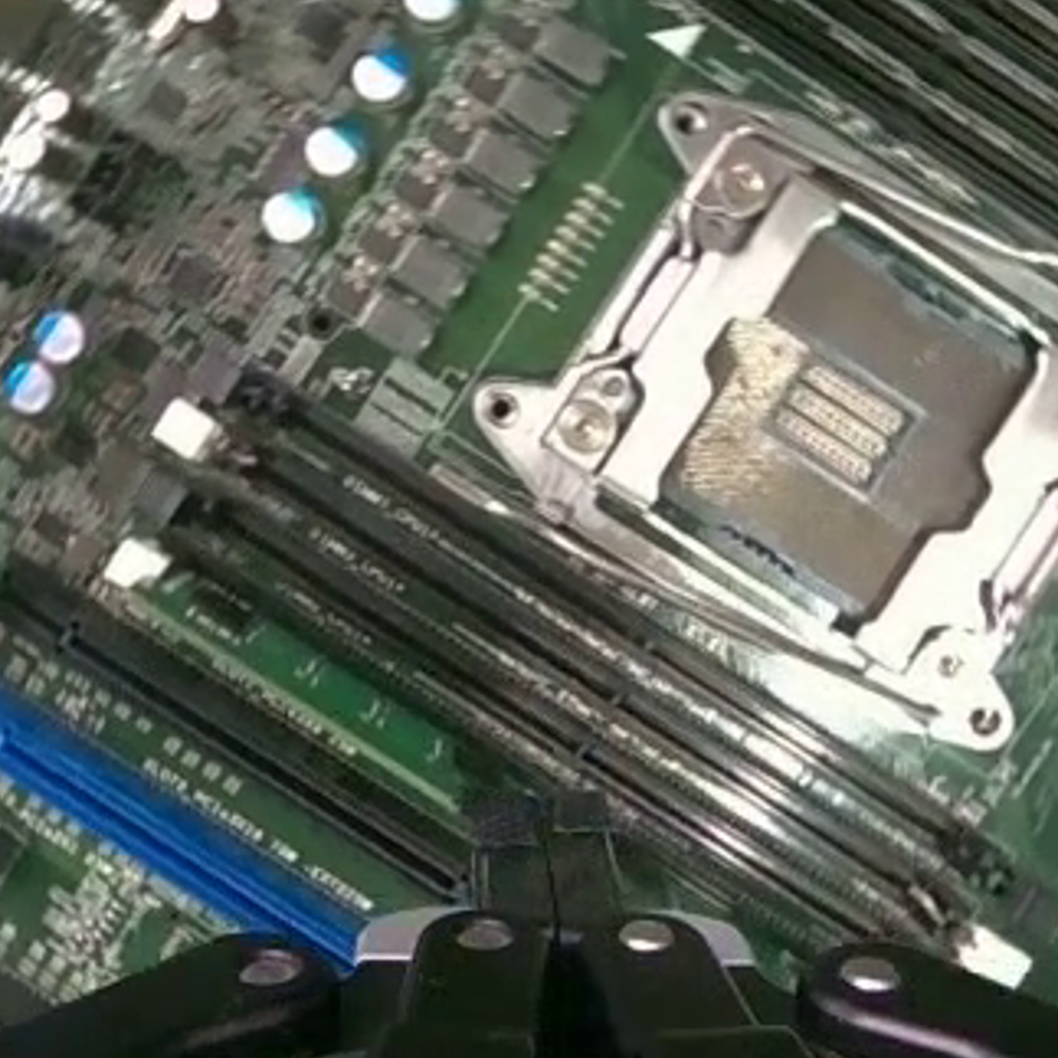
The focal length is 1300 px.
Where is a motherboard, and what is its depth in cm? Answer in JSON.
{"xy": [630, 293], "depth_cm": 20.7}
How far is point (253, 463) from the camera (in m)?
0.206
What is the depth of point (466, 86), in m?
0.209
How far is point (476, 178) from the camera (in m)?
0.209
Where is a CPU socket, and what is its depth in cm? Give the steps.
Pixel: (843, 417)
Edges: (704, 623), (963, 221)
Size in the image = √((963 - 704)² + (623 - 221)²) = 478 px
Actual size ≈ 7.6 cm
Distance = focal length × actual size / size in the image = 1300 × 7.6 / 478 = 20.7 cm
